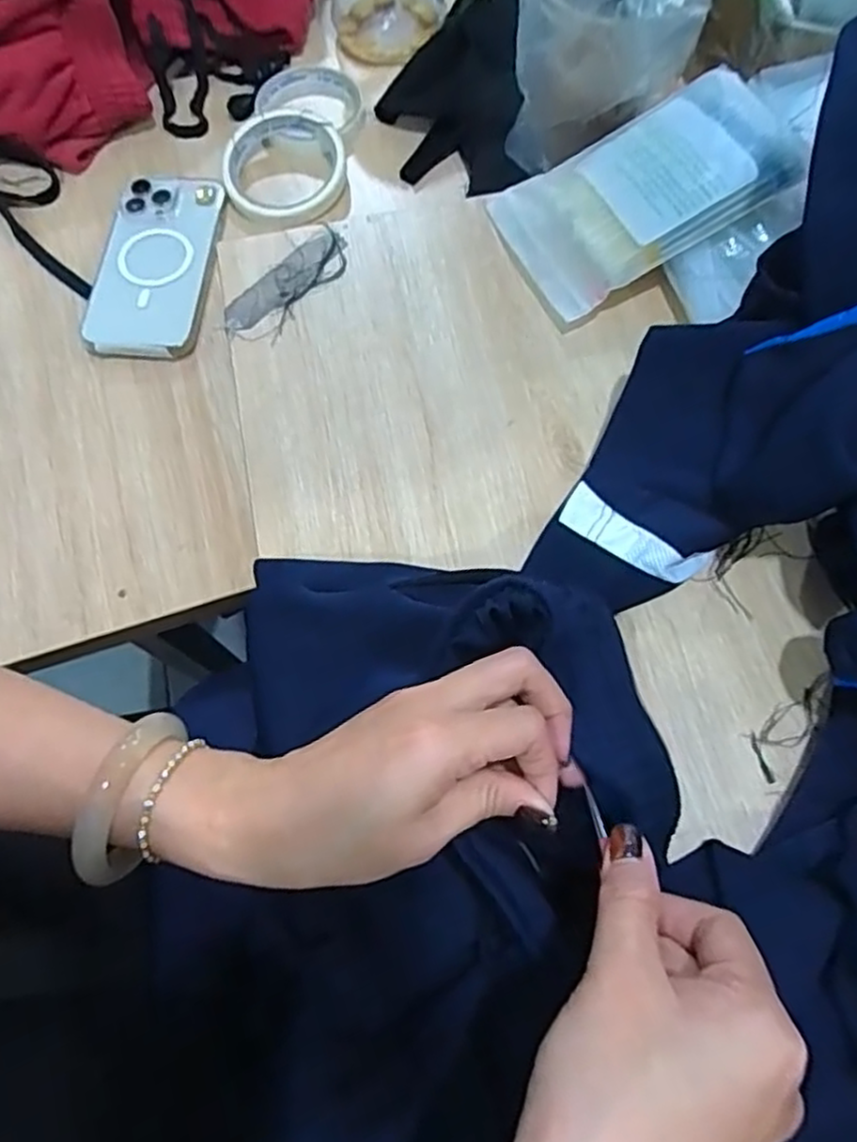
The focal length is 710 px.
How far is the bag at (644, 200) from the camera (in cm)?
45.3
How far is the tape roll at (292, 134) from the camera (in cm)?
55.3
